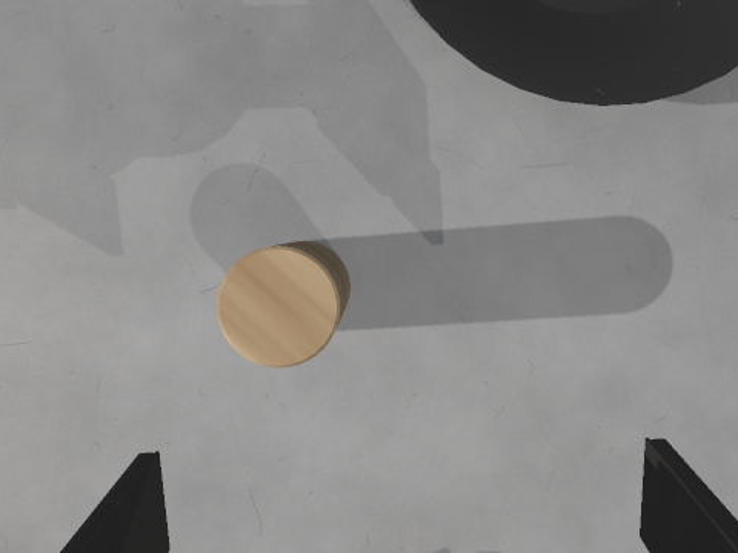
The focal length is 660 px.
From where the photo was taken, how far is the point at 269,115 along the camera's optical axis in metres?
0.245

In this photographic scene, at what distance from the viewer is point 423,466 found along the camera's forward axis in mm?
254

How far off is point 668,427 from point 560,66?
143 mm

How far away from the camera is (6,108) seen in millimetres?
247

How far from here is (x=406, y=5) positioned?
24.1 cm

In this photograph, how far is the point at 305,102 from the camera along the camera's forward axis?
0.802ft

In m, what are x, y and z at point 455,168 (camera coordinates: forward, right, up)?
(0.245, 0.033, 0.041)

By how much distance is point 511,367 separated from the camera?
251 mm

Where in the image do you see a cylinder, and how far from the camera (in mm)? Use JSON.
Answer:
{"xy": [283, 303], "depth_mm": 188}

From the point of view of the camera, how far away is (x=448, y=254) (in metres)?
0.248

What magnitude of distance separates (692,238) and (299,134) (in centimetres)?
15.4

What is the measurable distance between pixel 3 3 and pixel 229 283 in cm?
14.7

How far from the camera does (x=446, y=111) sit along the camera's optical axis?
24.4 cm

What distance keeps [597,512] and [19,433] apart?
22.4 centimetres

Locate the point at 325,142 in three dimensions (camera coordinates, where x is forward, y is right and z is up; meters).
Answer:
(0.246, -0.016, 0.050)
